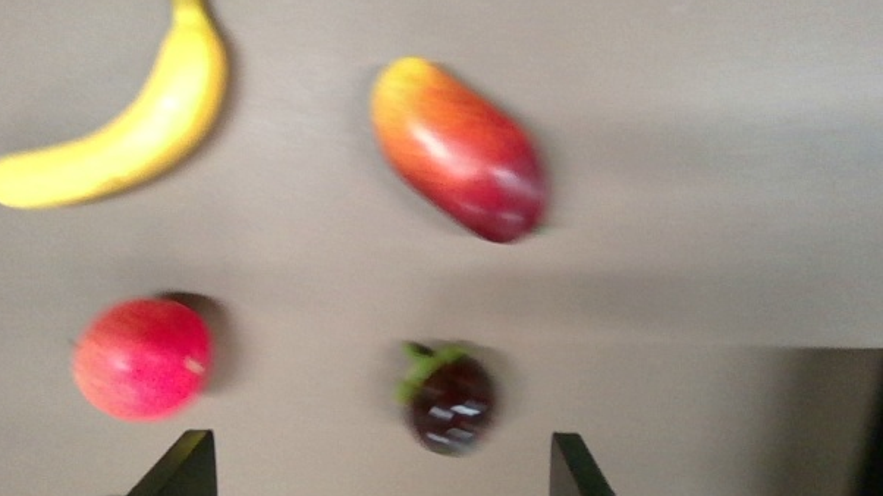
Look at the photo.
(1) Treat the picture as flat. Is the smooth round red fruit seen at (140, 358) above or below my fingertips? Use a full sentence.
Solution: In the picture, the smooth round red fruit seen at (140, 358) is above the fingertips.
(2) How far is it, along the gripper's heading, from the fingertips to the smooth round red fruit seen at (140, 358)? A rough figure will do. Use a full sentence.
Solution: Along where the gripper points, the separation between its tips and the smooth round red fruit seen at (140, 358) is 16 cm.
